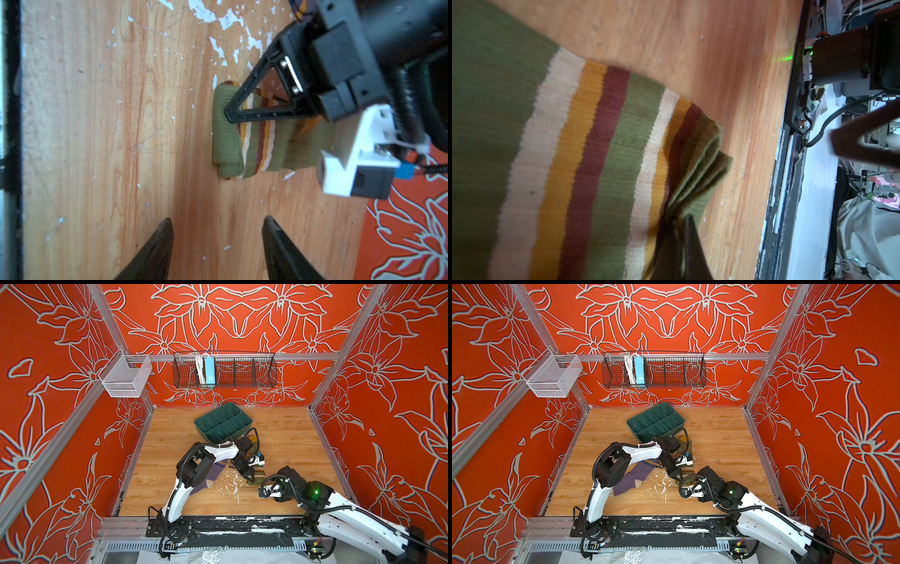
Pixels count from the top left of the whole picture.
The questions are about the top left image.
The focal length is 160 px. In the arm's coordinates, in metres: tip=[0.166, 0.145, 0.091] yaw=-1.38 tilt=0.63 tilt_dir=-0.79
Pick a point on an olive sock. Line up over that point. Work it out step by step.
Olive sock: pixel (257, 145)
Going straight down, the gripper lands at: (178, 179)
Gap right in the picture ≈ 0.099 m
Gap up in the picture ≈ 0.024 m
Picture right, in the arm's axes = (cos(yaw), sin(yaw)) = (cos(-1.38), sin(-1.38)) = (0.190, -0.982)
Picture up, in the arm's axes = (-sin(yaw), cos(yaw)) = (0.982, 0.190)
Move = gap right × picture right + gap up × picture up = 0.099 × (0.190, -0.982) + 0.024 × (0.982, 0.190) = (0.042, -0.093) m
Goal = tip + move = (0.166, 0.145) + (0.042, -0.093) = (0.208, 0.052) m
Length of the move = √(0.042² + (-0.093)²) = 0.102 m
Lined up to begin with (within 0.02 m)? 0.102 ≥ 0.02, so no
